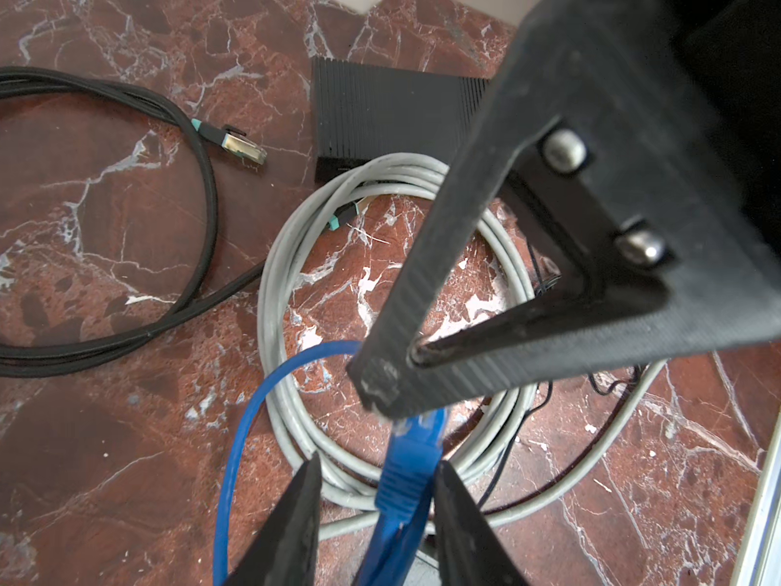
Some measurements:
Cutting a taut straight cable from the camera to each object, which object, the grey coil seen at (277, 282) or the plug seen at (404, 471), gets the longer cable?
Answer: The grey coil.
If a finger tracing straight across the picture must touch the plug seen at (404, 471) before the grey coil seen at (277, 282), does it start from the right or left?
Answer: Right.
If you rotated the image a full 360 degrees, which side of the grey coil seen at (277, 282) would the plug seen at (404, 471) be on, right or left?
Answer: Right.
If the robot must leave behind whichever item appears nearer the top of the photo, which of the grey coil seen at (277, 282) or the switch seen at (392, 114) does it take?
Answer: The grey coil.
